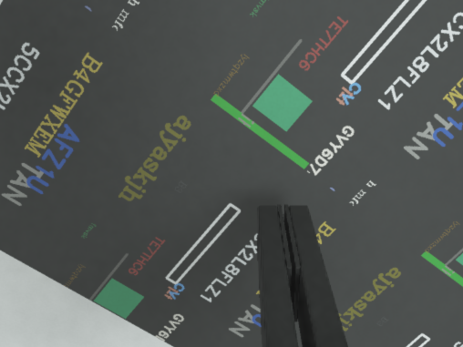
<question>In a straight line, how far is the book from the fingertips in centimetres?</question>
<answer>About 3.4 cm</answer>
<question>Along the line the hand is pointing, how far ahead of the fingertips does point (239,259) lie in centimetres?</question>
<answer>About 1.4 cm</answer>
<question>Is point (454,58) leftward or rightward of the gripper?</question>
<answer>Right</answer>
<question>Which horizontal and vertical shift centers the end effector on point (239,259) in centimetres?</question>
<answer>1.2 cm to the left, then 2.1 cm down</answer>
